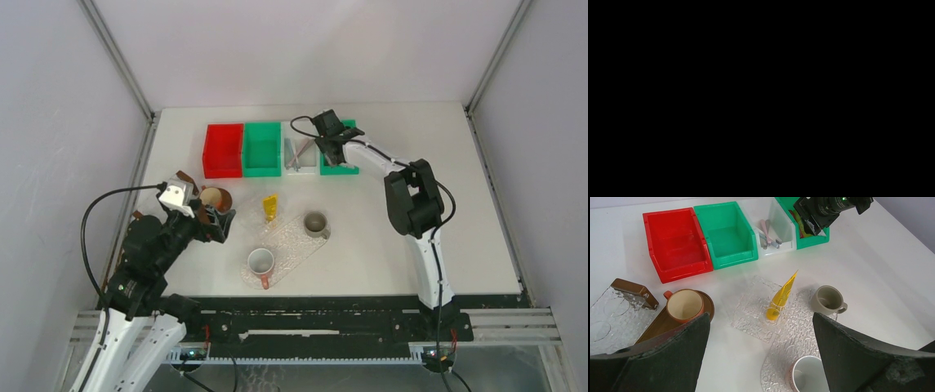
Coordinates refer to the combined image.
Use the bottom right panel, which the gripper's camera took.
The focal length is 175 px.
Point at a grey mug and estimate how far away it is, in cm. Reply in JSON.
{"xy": [827, 299], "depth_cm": 44.4}
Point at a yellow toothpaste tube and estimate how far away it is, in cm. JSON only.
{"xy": [781, 296], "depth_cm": 33.1}
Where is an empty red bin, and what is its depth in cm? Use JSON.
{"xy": [675, 242], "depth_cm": 48.7}
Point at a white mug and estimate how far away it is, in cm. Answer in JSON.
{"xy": [807, 375], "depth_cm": 35.5}
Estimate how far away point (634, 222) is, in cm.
50.9
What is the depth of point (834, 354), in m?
0.10
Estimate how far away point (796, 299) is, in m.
0.46
